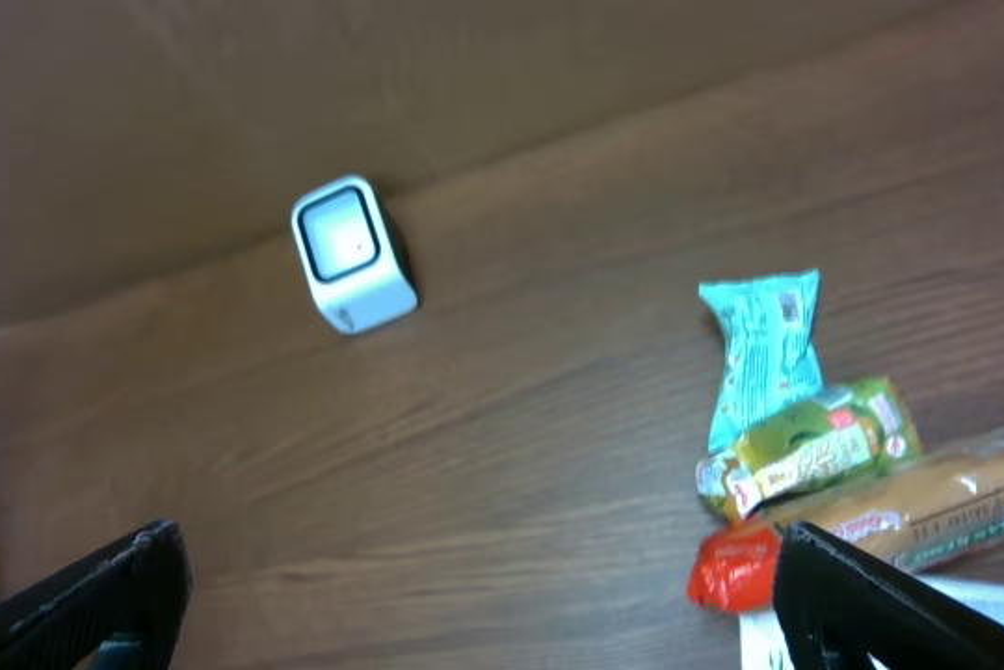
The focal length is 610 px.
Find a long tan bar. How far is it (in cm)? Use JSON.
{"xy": [978, 488], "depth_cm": 33.5}
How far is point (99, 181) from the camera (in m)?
0.642
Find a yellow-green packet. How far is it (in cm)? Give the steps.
Position in the image: (815, 447)
Edges: (698, 483), (907, 412)
Size in the image = sqrt((907 - 698)^2 + (483 - 412)^2) = 221 px
Real size ≈ 14.0 cm
Depth = focal length * real size / size in the image = 610 * 14.0 / 221 = 38.6 cm
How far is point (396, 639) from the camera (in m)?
0.478
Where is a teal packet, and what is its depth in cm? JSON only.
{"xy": [765, 354], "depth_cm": 44.2}
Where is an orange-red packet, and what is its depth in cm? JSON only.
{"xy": [737, 566], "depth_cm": 35.3}
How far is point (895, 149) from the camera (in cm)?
51.1
